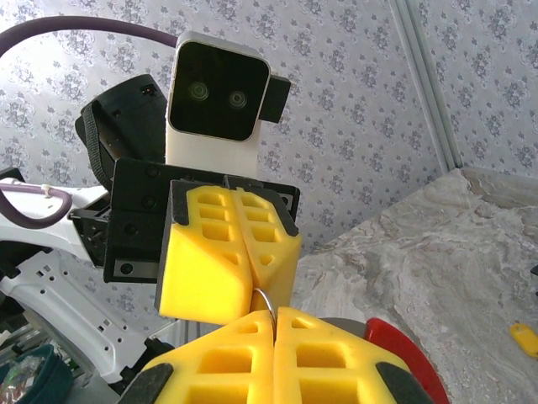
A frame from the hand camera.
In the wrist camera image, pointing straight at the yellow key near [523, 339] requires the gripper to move down.
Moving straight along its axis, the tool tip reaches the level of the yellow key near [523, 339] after 20.7 cm.
